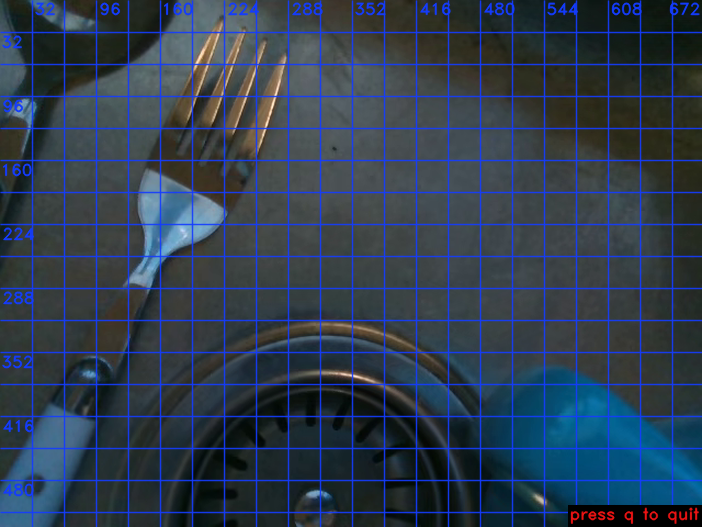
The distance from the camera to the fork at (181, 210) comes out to 0.198 metres.
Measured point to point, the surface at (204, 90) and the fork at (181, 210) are 0.038 metres apart.
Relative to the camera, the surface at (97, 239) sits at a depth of 0.197 metres.
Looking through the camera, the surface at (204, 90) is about 0.203 metres away.
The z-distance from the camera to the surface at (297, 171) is 0.206 metres.
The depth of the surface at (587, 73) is 0.223 metres.
